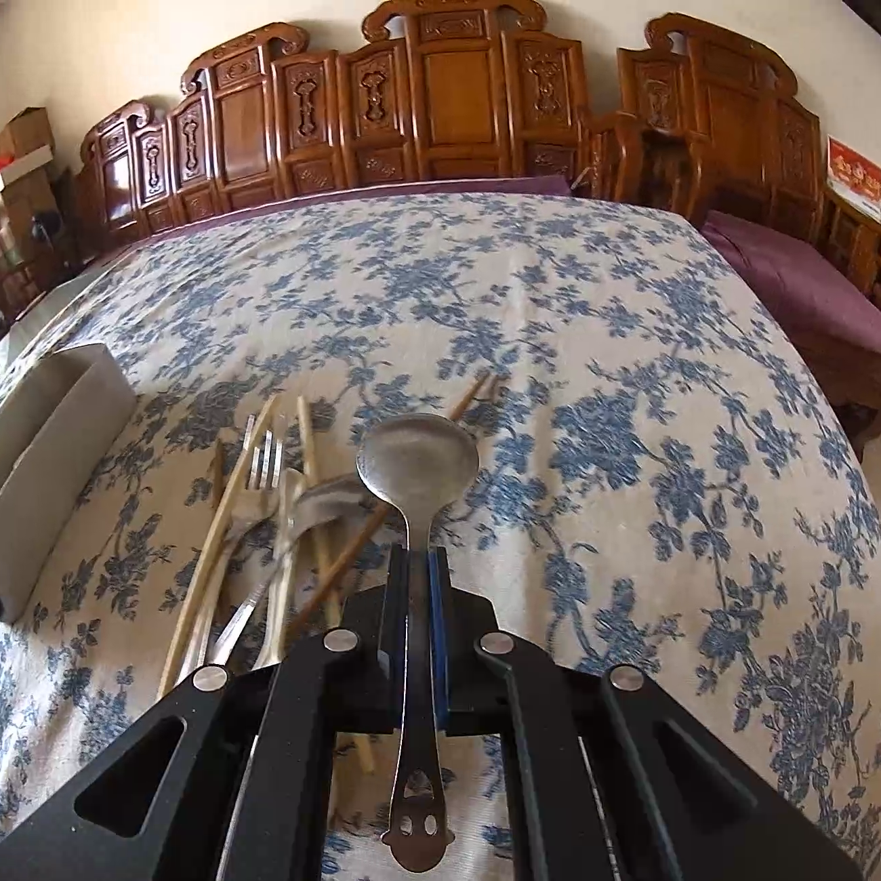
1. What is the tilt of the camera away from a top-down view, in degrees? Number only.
42
